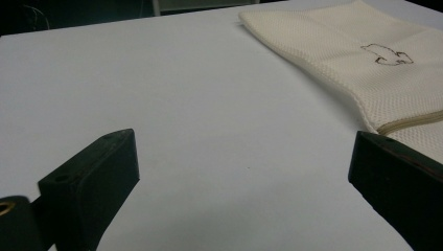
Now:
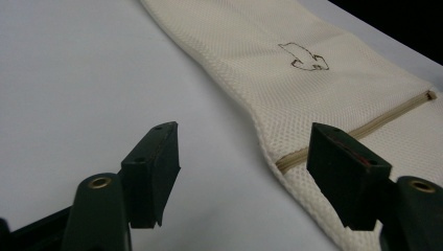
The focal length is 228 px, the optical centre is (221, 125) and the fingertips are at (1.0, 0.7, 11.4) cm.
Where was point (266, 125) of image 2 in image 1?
[366, 104]
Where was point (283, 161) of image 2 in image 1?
[383, 128]
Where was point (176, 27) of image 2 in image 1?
[277, 42]
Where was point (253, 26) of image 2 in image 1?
[335, 34]
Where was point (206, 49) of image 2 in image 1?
[306, 55]
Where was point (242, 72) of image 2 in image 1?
[338, 69]
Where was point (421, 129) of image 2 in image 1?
out of view
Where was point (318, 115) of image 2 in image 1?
[409, 96]
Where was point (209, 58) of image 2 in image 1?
[310, 61]
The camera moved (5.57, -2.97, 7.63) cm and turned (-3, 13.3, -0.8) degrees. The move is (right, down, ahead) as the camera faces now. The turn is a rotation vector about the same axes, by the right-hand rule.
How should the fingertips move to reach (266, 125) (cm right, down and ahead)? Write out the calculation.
Same point in image 1: (366, 104)
Lens distortion: small, but the parallax is too slight for a reliable depth
Estimated depth ≈ 19.6 cm
Right of the camera = (x - centre x) * depth / focal length = (266 - 221) * 19.6 / 228 = 3.9 cm
Down from the camera = (y - centre y) * depth / focal length = (125 - 125) * 19.6 / 228 = 0.0 cm
From the fingertips = (right, down, depth) - fingertips = (3.9, 0.0, 19.6) - (1.0, 0.7, 11.4) = (2.9, -0.7, 8.2) cm
Between the fingers? no
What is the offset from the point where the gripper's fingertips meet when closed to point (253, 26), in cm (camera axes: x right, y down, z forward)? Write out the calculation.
Same point in image 1: (335, 34)
Lens distortion: small
Corrected for the turn = (335, 34) rotated by (3, -13.3, 0.8) degrees = (278, 29)
Shift in x = 278 - 253 = 25 px
Pixels from centre = 278 - 221 = 57 px
Depth = (focal length * move right - pixels from centre * move ahead) / shift = (228 * 5.57 - 57 * 7.63) / 25 = (1269.96 - 434.91) / 25 = 835.05 / 25 = 33.4 cm
Right of the camera = (x - centre x) * depth / focal length = (253 - 221) * 33.4 / 228 = 4.7 cm
Down from the camera = (y - centre y) * depth / focal length = (26 - 125) * 33.4 / 228 = -14.5 cm
From the fingertips = (right, down, depth) - fingertips = (4.7, -14.5, 33.4) - (1.0, 0.7, 11.4) = (3.7, -15.2, 22.0) cm
Between the fingers? no
